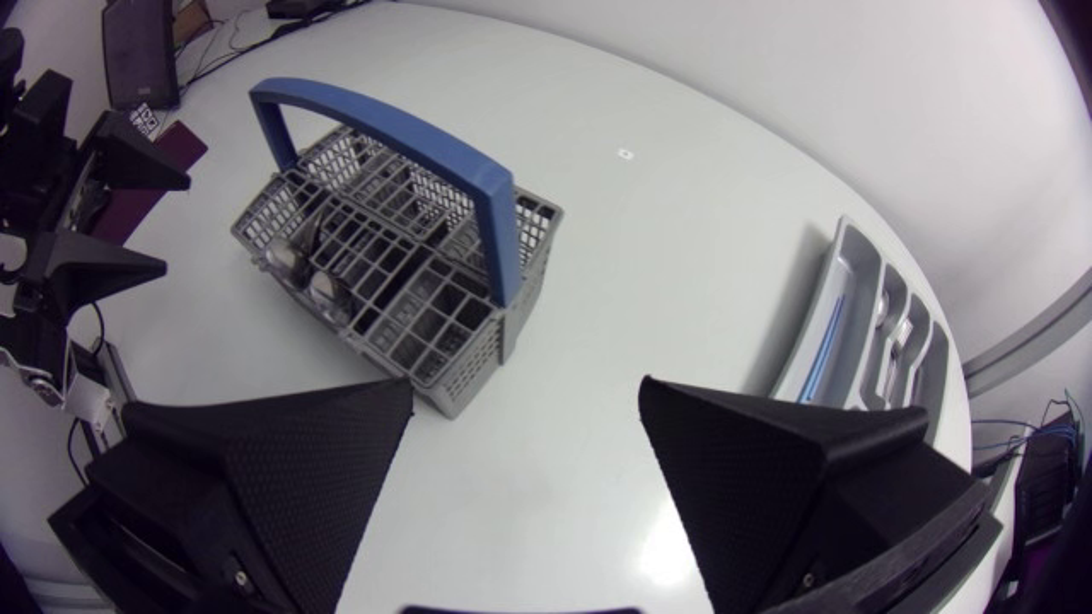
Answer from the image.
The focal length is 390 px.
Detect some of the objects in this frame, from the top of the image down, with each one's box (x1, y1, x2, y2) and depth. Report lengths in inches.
gray dishwasher cutlery basket: [232, 78, 563, 418], 9.4 in
metal spoon: [307, 269, 350, 326], 7.7 in

